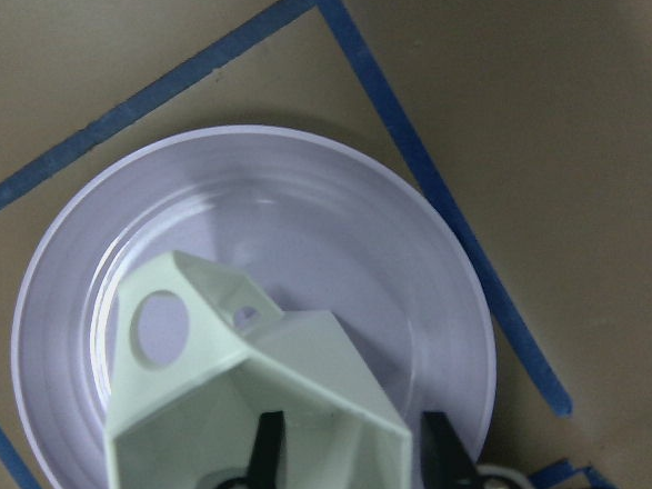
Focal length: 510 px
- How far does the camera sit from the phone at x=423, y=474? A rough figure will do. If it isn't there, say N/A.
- N/A
- I'd like the distance from the camera to point x=575, y=62. A rough figure will do.
- About 21 cm.
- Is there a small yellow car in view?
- no
- Depth-wise, point x=84, y=93 or point x=147, y=459: which comes first?
- Point x=147, y=459.
- Point to the round pale lavender glossy plate. If it isn't there, say N/A.
- x=404, y=240
